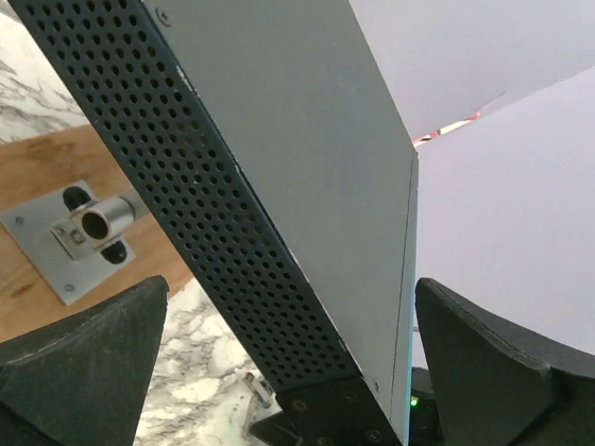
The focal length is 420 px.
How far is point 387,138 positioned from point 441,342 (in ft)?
0.977

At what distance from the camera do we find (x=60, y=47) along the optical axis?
0.450 feet

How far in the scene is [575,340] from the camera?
0.688 metres

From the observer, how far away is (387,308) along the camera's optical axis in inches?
8.52

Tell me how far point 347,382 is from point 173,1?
15.2cm

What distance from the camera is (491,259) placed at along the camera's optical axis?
0.797 meters

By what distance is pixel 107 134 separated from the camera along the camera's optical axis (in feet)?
0.481

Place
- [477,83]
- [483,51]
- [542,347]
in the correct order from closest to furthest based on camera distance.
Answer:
[542,347]
[483,51]
[477,83]

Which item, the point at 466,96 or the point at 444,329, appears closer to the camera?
the point at 444,329

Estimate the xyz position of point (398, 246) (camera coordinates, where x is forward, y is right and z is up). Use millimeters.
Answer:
(284, 70, -17)

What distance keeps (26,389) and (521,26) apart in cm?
80.1

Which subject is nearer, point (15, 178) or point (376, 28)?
point (15, 178)

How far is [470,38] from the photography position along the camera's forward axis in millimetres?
682

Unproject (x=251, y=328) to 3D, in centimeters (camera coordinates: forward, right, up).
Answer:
(16.7, -1.9, -4.3)

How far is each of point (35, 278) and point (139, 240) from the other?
0.128 metres

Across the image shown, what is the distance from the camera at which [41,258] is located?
0.386 meters

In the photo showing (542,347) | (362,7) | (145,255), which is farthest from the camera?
(362,7)

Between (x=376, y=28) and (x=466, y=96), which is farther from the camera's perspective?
(x=466, y=96)

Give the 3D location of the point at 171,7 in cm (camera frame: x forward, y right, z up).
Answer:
(13.6, -4.1, 6.9)

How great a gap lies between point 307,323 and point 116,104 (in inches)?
4.03

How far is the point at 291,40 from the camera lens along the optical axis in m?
0.239

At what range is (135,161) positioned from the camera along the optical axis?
15.1 cm

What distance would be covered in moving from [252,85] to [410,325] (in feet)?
0.530
